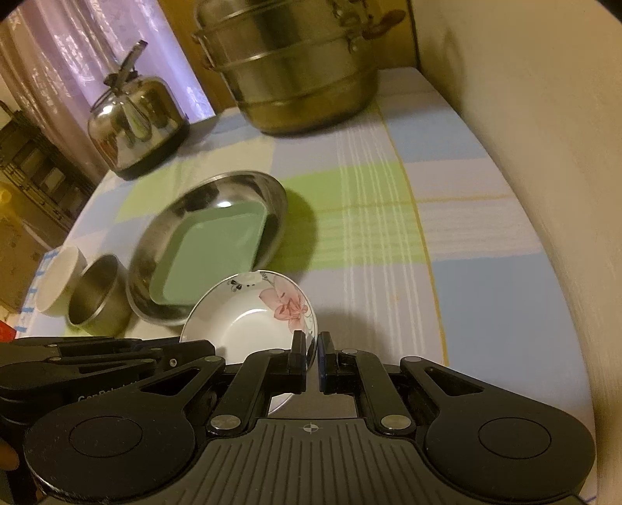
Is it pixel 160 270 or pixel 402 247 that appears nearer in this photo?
pixel 402 247

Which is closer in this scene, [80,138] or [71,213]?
[80,138]

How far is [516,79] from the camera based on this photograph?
183mm

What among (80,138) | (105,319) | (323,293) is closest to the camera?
(323,293)

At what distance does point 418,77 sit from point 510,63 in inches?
12.88

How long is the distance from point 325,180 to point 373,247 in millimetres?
123

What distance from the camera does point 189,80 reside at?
4.128ft

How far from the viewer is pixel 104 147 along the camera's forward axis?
1.631ft

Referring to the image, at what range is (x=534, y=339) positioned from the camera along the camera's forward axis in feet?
0.546

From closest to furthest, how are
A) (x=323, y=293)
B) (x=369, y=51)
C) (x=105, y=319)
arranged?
(x=323, y=293)
(x=105, y=319)
(x=369, y=51)

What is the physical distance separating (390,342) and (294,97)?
0.344 m

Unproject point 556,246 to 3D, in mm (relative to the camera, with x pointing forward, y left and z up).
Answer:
(189, -224, 17)

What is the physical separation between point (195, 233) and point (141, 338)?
5.87 inches

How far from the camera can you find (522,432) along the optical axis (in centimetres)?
4.3

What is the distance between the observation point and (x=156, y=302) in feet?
0.949

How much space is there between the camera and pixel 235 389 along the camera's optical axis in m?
0.070

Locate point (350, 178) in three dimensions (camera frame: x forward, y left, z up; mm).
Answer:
(330, -50, 102)

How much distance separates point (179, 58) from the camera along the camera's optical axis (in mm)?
1137

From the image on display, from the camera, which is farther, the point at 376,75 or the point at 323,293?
the point at 376,75

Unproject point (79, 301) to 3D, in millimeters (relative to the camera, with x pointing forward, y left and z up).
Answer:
(315, 322, -51)

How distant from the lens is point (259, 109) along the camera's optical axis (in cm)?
40.1

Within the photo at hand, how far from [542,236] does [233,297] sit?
0.916 ft

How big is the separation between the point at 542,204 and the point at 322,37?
12.70 inches
